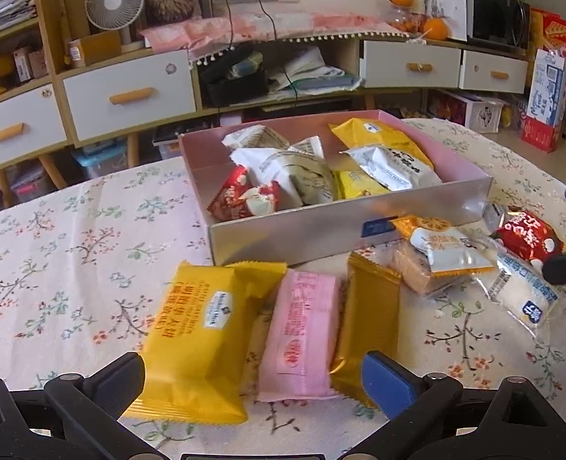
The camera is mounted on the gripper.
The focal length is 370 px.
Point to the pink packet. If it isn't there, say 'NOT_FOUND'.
(300, 336)
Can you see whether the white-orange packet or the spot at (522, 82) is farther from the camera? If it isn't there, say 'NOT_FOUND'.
The spot at (522, 82)
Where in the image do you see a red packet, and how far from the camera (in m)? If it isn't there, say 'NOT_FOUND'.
(528, 234), 0.245 m
